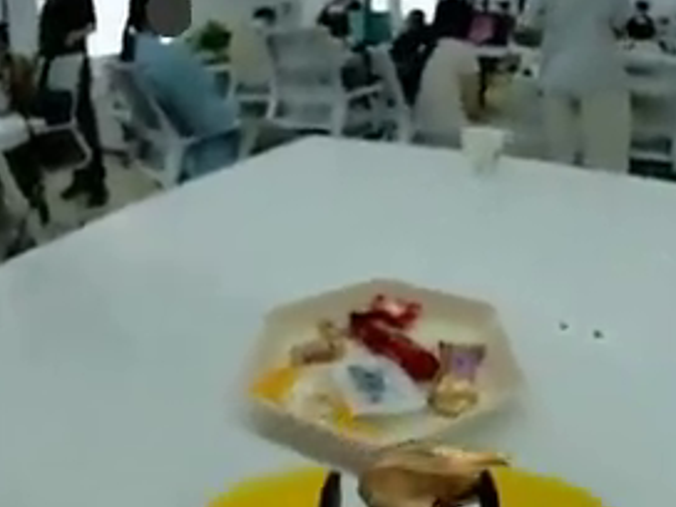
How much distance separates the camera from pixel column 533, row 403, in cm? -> 37 cm
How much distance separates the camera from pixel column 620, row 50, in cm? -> 185 cm
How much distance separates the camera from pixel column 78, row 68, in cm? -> 230 cm
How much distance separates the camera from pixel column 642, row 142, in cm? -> 211 cm
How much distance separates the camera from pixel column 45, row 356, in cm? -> 45 cm
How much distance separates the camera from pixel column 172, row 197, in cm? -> 86 cm
